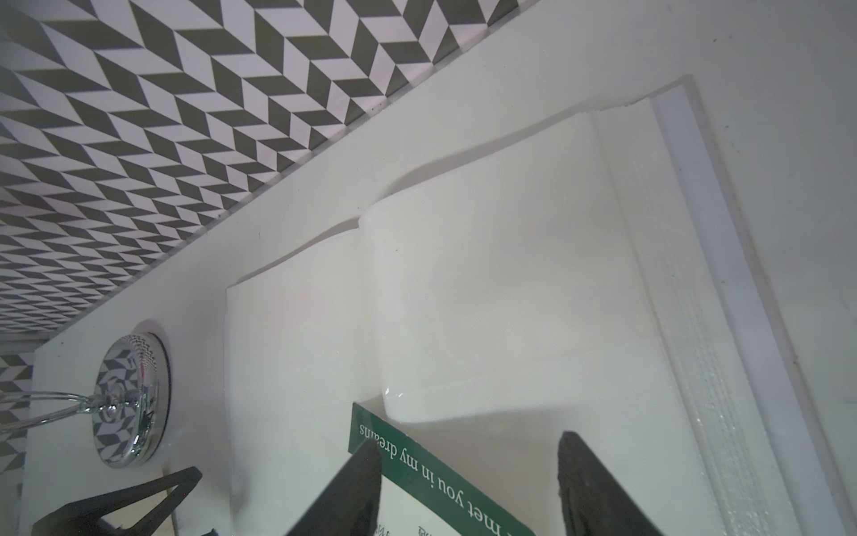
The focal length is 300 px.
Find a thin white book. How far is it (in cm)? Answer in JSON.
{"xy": [513, 306], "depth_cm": 18.3}
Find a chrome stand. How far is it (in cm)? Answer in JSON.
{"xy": [126, 406], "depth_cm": 35.7}
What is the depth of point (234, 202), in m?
0.356
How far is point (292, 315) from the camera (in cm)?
26.8
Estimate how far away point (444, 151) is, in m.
0.230
